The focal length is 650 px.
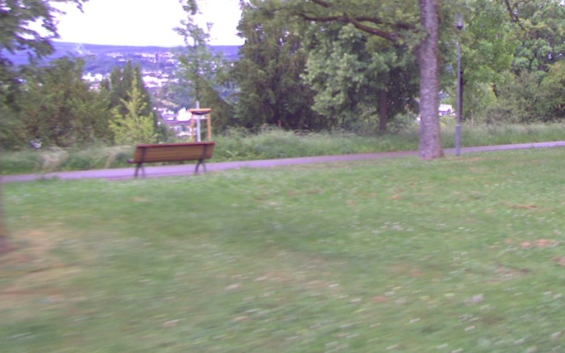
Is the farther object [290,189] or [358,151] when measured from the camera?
[358,151]

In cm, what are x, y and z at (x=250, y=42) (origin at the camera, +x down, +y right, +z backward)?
(-640, -157, -3233)

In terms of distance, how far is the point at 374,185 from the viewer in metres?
9.54

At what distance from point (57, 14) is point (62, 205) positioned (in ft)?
42.6

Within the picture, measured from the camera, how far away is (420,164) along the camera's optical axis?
12.2 m

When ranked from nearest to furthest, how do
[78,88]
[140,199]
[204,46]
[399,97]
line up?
[140,199] → [204,46] → [399,97] → [78,88]

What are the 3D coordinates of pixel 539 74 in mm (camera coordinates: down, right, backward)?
(-8812, 23413, -55922)

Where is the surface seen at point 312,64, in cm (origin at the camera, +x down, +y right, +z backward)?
(-414, 117, -2498)

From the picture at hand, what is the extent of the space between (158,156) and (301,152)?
21.7 feet

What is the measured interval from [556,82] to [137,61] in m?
34.1

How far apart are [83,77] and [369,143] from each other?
23831mm

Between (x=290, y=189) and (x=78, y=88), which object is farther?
(x=78, y=88)

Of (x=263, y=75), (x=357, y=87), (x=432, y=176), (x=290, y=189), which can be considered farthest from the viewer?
(x=263, y=75)

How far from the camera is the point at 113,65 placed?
147 feet

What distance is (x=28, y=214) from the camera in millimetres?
7339

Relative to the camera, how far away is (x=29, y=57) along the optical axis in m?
20.1

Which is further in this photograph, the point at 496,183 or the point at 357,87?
the point at 357,87

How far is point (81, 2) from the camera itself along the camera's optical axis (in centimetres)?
1994

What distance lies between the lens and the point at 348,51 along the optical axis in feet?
76.9

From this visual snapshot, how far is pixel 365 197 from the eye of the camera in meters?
8.45

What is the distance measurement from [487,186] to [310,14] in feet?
27.6

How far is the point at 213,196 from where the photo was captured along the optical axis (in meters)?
8.71

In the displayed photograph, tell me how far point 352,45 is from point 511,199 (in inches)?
638
